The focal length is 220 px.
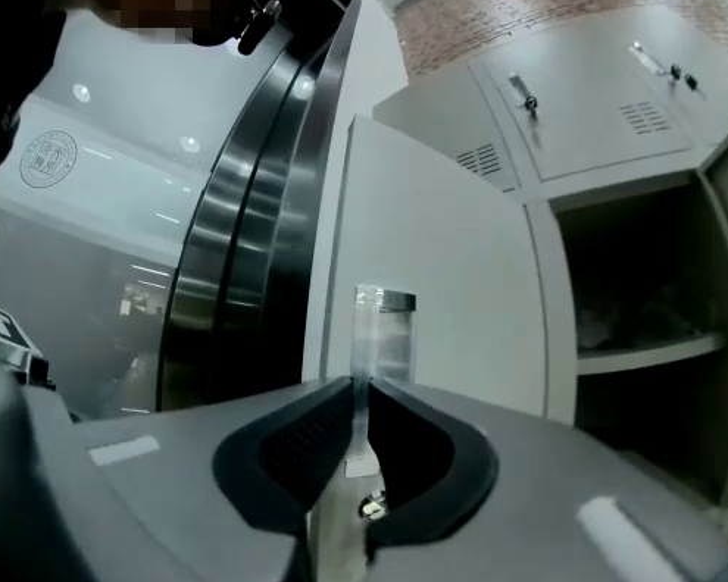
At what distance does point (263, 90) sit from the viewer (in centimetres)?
48.2

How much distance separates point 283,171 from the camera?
0.32m

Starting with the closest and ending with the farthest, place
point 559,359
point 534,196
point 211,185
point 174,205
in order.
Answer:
point 559,359, point 534,196, point 174,205, point 211,185

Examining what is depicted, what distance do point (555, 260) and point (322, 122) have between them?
490mm

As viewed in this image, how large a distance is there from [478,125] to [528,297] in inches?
12.41

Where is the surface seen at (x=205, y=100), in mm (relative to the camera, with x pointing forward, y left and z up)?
(367, 409, 469)

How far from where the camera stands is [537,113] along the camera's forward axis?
0.23 meters

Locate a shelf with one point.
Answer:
[640, 354]

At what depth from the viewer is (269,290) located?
0.29 metres

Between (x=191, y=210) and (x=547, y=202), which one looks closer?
(x=547, y=202)

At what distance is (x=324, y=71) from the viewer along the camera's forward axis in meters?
0.40

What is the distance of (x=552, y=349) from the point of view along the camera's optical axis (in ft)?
0.69

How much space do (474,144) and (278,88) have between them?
0.64m

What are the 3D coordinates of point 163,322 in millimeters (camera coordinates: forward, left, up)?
(328, 365, -68)

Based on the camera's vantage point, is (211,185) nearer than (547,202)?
No

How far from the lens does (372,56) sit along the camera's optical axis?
68.2cm

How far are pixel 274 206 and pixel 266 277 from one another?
0.382 feet

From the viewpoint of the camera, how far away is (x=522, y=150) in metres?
0.25

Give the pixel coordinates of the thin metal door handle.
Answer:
(378, 327)
